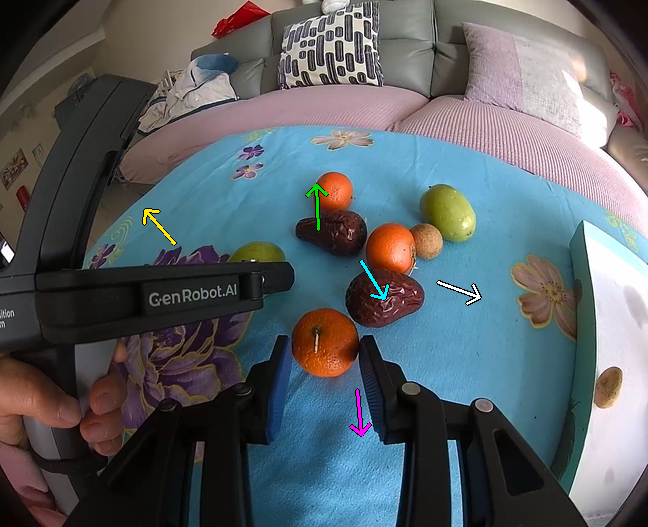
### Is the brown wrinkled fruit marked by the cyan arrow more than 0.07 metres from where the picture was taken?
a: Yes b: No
a

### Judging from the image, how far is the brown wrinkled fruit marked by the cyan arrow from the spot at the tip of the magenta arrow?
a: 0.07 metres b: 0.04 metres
a

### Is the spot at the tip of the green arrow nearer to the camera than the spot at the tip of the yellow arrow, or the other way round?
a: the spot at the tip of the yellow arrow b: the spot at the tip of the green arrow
b

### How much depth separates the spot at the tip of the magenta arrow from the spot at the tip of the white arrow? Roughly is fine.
0.04 metres

